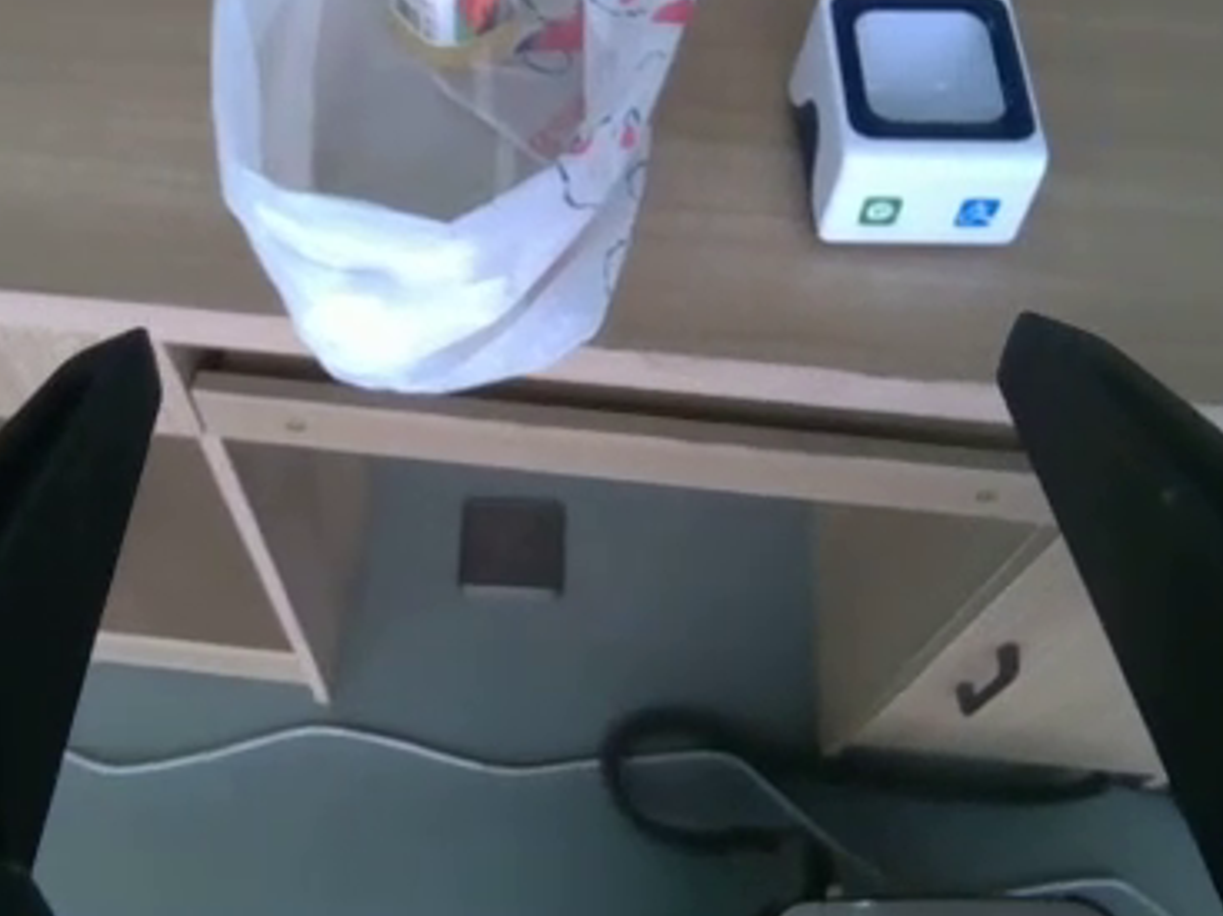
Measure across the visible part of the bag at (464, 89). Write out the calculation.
Physical span: about 18.3 cm
Edge pixels: (214, 89), (658, 89)
Apparent span = 658 - 214 = 444 px
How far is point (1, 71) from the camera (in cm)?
57.9
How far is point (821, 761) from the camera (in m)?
1.084
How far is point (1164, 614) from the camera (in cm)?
10.1
